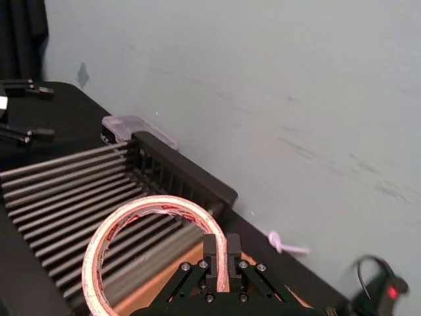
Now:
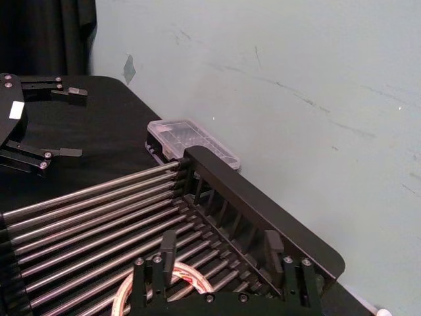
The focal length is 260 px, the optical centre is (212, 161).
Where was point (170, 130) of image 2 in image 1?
[121, 122]
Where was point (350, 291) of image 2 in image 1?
[255, 225]
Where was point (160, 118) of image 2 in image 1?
[111, 115]
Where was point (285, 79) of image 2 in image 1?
[202, 81]
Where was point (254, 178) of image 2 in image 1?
[189, 156]
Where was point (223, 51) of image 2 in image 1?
[160, 60]
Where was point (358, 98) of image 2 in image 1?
[245, 91]
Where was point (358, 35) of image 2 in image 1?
[241, 51]
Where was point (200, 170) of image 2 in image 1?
[144, 148]
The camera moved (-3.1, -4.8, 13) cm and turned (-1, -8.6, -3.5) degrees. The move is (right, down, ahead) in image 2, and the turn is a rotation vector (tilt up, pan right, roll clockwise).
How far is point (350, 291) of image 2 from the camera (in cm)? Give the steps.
Same point in image 1: (255, 225)
Lens distortion: small
Corrected for the turn = (255, 225) rotated by (1, 8.6, 3.5) degrees = (292, 226)
Parallax in y = 226 - 291 = -65 px
Pixels from centre = 226 - 161 = 65 px
Depth = (focal length × move down - pixels from centre × move ahead) / parallax = (260 × (-4.8) - 65 × 13) / (-65) = (-1248 - 845) / (-65) = -2093 / (-65) = 32.2 cm
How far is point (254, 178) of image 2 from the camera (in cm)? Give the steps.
Same point in image 1: (189, 156)
Lens distortion: small
Corrected for the turn = (189, 156) rotated by (1, 8.6, 3.5) degrees = (229, 151)
Parallax in y = 151 - 178 = -27 px
Pixels from centre = 151 - 161 = -10 px
Depth = (focal length × move down - pixels from centre × move ahead) / parallax = (260 × (-4.8) - (-10) × 13) / (-27) = (-1248 - (-130)) / (-27) = -1118 / (-27) = 41.4 cm
